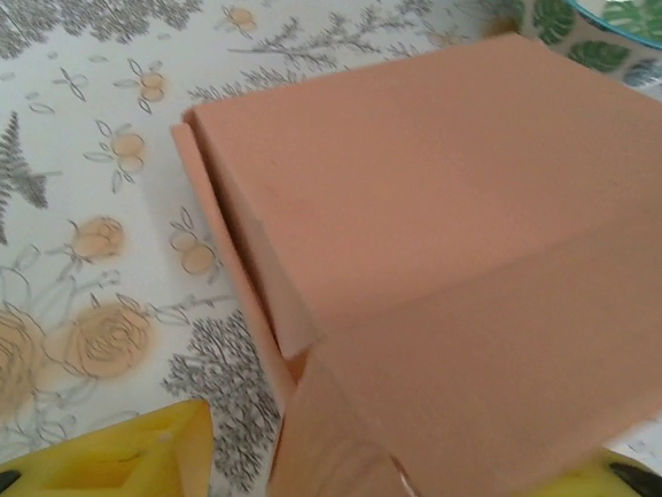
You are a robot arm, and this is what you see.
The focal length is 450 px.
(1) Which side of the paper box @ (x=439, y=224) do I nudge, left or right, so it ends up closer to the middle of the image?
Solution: right
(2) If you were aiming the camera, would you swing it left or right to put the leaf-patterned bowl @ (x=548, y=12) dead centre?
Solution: right
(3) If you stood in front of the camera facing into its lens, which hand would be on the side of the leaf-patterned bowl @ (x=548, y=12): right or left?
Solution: left
